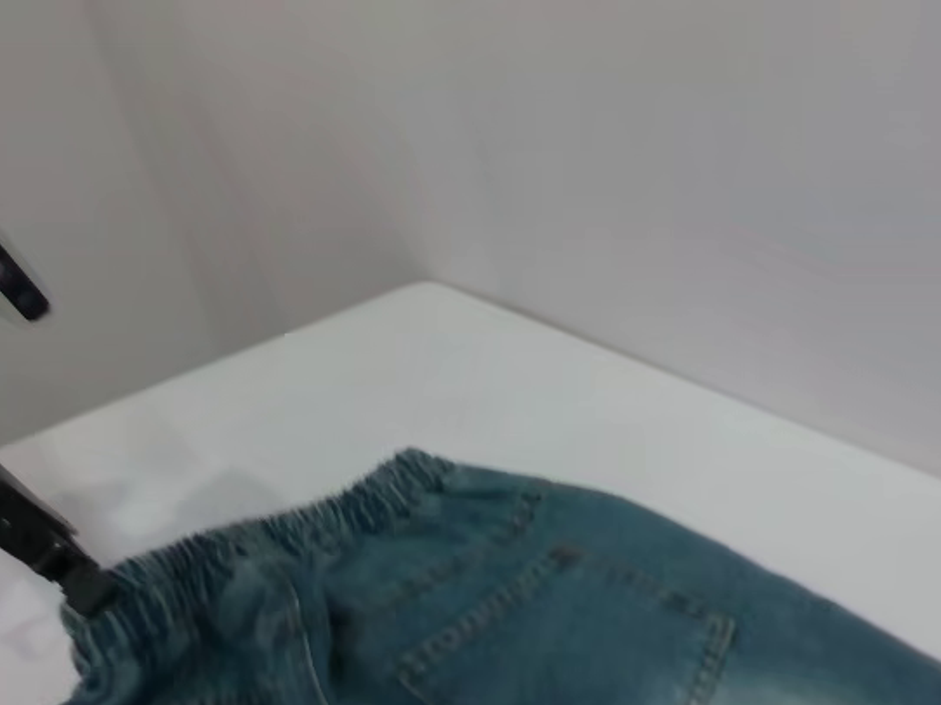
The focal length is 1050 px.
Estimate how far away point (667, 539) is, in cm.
52.3
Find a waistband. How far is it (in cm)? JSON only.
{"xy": [165, 586], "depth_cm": 51.1}
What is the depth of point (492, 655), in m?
0.475
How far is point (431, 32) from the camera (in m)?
0.747
